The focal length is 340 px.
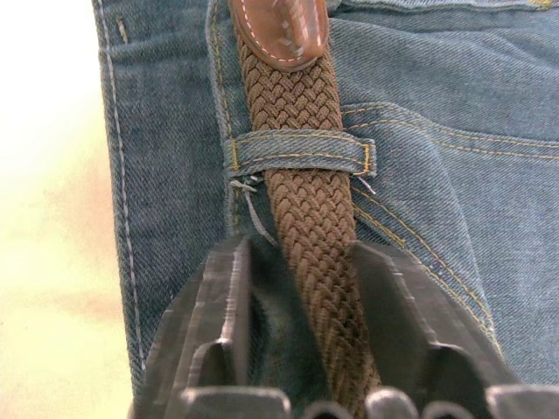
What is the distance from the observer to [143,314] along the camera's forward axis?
94 mm

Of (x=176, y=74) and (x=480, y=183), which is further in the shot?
(x=480, y=183)

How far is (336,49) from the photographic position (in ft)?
0.40

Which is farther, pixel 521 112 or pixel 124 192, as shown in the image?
pixel 521 112

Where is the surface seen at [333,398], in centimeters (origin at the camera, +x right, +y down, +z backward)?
(1.4, 4.8, -8.7)

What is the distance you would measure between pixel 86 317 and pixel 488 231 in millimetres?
138

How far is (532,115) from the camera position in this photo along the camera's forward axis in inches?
5.88

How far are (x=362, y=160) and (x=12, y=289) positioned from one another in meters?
0.10

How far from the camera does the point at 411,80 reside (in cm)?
13.0

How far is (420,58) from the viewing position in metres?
0.13

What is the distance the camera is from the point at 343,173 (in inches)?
3.94

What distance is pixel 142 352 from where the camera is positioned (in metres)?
0.09

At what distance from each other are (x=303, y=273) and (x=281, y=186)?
0.02m

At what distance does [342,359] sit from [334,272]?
0.02 m

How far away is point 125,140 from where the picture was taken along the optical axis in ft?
0.33

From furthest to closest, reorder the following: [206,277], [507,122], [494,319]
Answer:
[507,122] → [494,319] → [206,277]

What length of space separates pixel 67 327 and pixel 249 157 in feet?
0.22

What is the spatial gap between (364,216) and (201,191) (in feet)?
0.17

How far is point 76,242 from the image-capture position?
92 millimetres

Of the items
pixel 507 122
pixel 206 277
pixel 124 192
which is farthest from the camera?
pixel 507 122

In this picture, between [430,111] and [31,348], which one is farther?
[430,111]

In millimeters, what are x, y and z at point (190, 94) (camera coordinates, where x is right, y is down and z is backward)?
(-28, -37, -109)

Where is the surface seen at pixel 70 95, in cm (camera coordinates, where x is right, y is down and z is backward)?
(-6.1, -3.3, -9.9)
